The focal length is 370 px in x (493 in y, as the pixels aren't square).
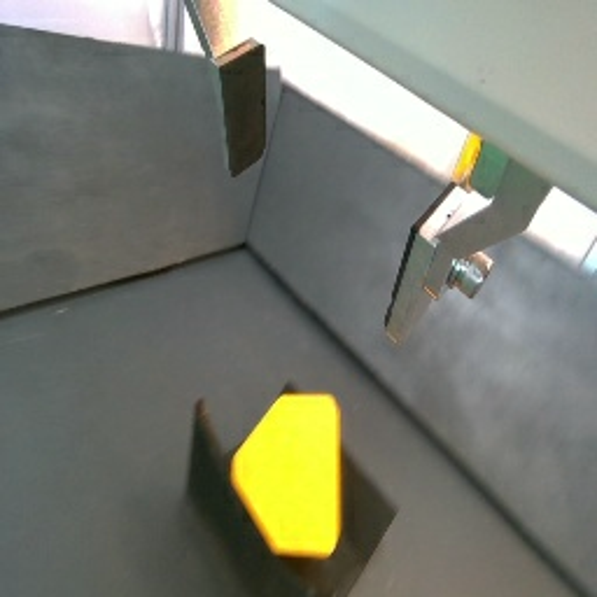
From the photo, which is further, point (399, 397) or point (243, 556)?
point (399, 397)

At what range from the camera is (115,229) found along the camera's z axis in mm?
404

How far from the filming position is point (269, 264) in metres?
0.503

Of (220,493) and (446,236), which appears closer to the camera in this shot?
(446,236)

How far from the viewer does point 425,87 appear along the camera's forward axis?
0.071 metres

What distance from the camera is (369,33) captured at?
0.075 meters

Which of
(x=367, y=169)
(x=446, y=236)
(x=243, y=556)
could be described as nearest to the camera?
(x=446, y=236)

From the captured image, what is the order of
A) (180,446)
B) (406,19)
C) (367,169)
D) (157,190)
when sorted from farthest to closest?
(367,169) → (157,190) → (180,446) → (406,19)

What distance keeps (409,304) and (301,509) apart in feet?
0.394

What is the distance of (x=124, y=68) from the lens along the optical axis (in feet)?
1.396

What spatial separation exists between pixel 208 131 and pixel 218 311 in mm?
197

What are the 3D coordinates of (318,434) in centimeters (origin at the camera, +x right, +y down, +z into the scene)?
(1.5, 5.6, 20.5)

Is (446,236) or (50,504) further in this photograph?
(50,504)

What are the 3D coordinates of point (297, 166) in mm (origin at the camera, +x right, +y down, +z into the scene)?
(9, -147, 532)

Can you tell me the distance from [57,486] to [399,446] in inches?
11.64

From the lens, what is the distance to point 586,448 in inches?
13.08

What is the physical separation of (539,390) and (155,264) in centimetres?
42.5

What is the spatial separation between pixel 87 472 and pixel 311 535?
0.177 m

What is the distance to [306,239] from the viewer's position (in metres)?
0.493

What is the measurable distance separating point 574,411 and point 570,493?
57 mm

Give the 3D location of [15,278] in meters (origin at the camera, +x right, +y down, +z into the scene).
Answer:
(-0.260, -0.016, 0.340)

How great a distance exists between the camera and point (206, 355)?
0.375 metres

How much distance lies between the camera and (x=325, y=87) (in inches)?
25.68
